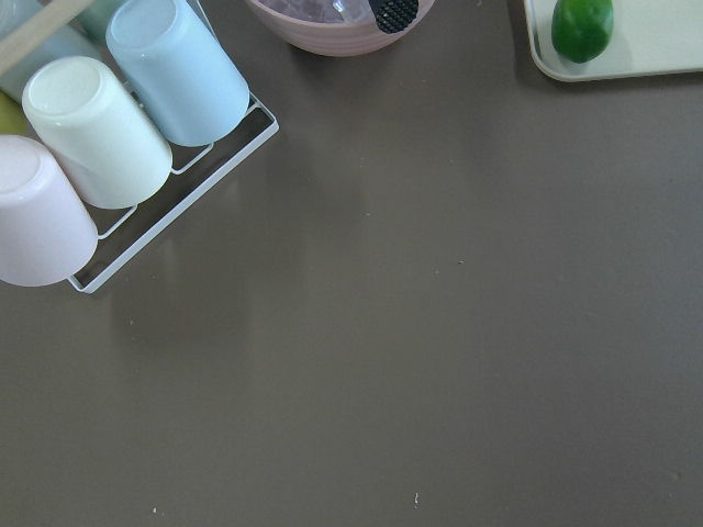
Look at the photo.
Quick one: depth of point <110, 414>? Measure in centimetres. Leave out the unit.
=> 42.5
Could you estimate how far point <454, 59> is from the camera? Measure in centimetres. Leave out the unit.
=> 47.6
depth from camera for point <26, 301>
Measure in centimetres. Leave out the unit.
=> 44.9
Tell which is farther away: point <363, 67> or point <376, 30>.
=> point <363, 67>
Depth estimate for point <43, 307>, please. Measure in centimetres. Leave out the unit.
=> 44.7
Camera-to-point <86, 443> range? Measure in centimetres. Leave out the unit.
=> 42.1
